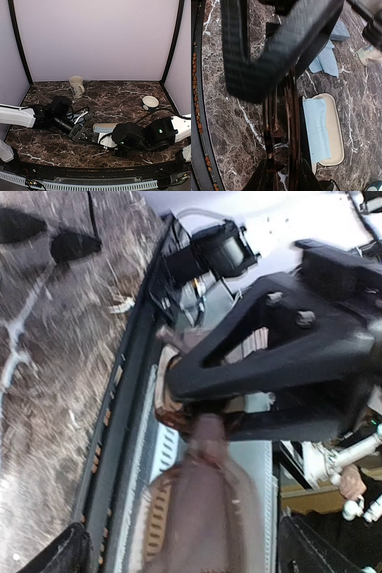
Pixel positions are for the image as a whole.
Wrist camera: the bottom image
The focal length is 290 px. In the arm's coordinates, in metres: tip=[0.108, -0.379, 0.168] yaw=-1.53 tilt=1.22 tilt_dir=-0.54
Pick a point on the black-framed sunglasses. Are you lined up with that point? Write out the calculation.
Black-framed sunglasses: at (9, 227)
Going straight down, the gripper lands at: (8, 516)
Gap right in the picture ≈ -0.082 m
Gap up in the picture ≈ 0.241 m
Picture right, in the arm's axes = (cos(yaw), sin(yaw)) = (cos(-1.53), sin(-1.53)) = (0.041, -0.999)
Picture up, in the arm's axes = (-sin(yaw), cos(yaw)) = (0.999, 0.041)
Move = gap right × picture right + gap up × picture up = -0.082 × (0.041, -0.999) + 0.241 × (0.999, 0.041) = (0.237, 0.092) m
Target = tip + move = (0.108, -0.379) + (0.237, 0.092) = (0.345, -0.287) m
Distance to move = √(0.237² + 0.092²) = 0.254 m
Lined up (within 0.02 m)? 0.254 ≥ 0.02, so no
